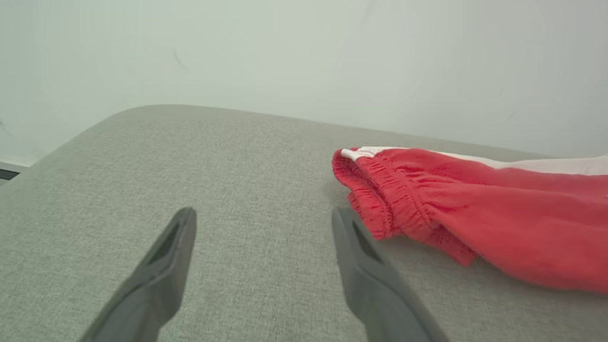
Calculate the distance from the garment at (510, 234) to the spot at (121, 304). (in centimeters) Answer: 23 cm
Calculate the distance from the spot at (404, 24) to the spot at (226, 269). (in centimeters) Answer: 52 cm
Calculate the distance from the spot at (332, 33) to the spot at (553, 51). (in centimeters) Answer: 35 cm
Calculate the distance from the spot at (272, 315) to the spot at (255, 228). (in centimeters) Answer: 7 cm
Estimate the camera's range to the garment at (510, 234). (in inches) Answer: 9 in
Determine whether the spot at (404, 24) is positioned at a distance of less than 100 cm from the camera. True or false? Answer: true
